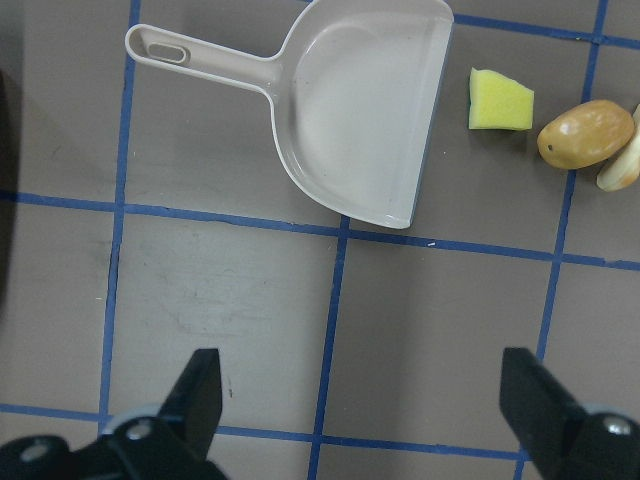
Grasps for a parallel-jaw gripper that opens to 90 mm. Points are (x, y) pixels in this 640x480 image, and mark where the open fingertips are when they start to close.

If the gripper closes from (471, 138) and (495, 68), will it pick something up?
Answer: Yes

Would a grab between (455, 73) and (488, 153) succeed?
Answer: No

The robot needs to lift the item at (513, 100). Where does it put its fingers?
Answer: [[482, 61], [513, 143]]

